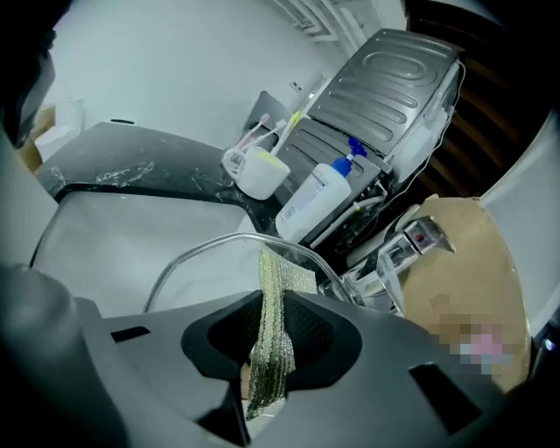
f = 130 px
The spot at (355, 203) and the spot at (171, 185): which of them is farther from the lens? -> the spot at (355, 203)
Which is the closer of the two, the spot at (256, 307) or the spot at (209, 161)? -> the spot at (256, 307)
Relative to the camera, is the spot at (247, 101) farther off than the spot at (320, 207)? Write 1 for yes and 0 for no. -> 1
